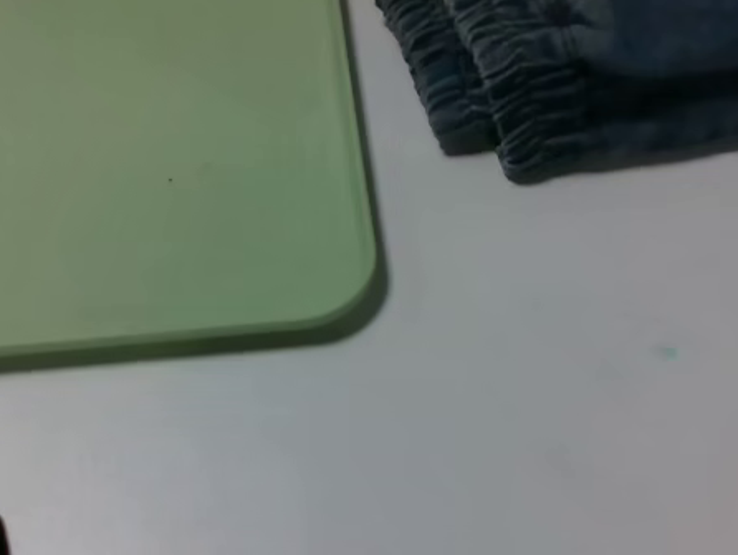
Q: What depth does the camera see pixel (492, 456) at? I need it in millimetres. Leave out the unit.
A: 376
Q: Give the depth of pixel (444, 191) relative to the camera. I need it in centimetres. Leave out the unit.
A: 44.5
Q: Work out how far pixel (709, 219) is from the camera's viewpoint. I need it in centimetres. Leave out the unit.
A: 44.0
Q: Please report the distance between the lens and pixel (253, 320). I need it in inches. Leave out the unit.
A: 15.8
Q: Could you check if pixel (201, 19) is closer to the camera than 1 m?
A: yes
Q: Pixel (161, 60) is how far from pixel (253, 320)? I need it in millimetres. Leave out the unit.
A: 153
